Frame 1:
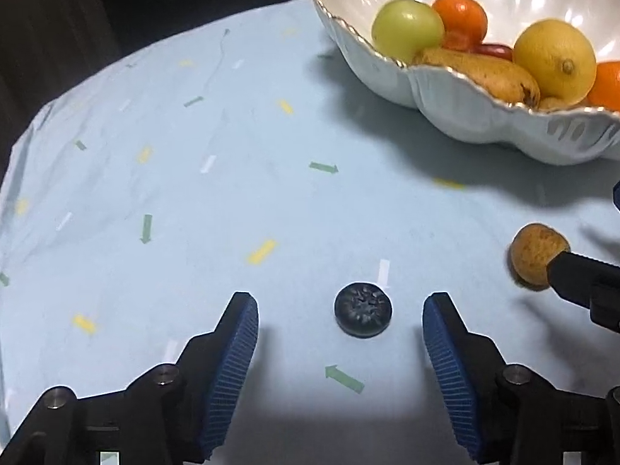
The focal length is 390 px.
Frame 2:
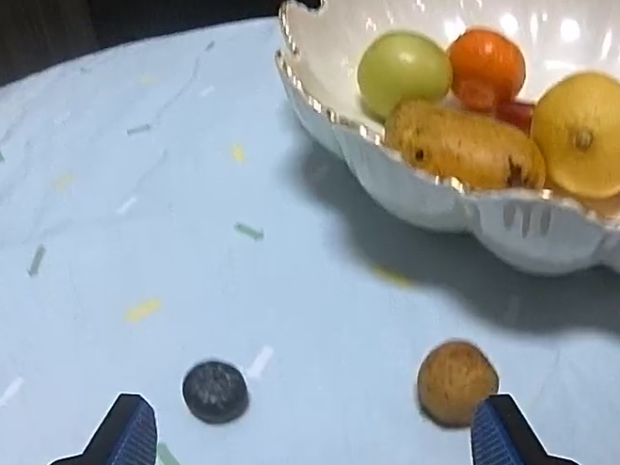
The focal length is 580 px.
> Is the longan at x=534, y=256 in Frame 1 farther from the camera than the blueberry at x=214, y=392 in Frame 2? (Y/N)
N
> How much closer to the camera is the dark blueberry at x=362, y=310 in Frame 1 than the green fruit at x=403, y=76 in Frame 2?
12.2 cm
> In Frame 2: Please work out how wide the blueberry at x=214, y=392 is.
About 2.0 cm
